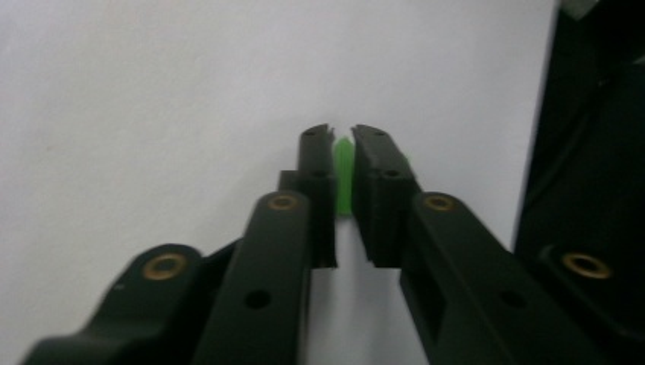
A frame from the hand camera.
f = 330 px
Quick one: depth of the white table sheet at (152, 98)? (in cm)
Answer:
Approx. 10.8 cm.
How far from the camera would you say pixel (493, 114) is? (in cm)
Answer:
Approx. 13.0 cm.
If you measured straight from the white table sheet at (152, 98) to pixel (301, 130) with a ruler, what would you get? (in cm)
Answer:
Approx. 5.0 cm.
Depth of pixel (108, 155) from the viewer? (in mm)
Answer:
Approx. 103 mm.
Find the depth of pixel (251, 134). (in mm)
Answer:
Approx. 111 mm.
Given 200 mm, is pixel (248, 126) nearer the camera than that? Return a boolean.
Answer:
True
